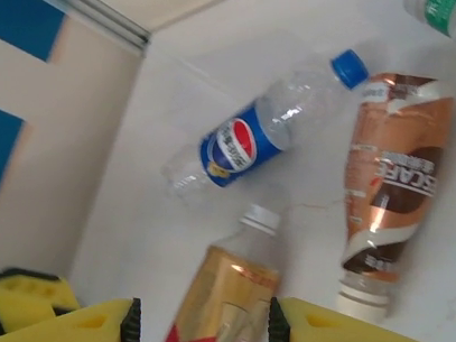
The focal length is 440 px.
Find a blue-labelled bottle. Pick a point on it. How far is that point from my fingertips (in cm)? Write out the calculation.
Where the fingertips would meet: pixel (204, 319), depth ≈ 9.4 cm
Blue-labelled bottle: pixel (306, 96), depth ≈ 38.2 cm
Forward = object depth − fingertip depth = 38.2 − 9.4 = 28.8 cm
Right of the fingertips ≈ 9.2 cm
Down from the fingertips ≈ -8.9 cm
Straight-line distance = √(forward² + right² + down²) = √(28.8² + 9.2² + (-8.9)²) = 31.5 cm
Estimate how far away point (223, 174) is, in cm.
42.2
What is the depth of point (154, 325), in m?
0.484
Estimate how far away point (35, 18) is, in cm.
74.5
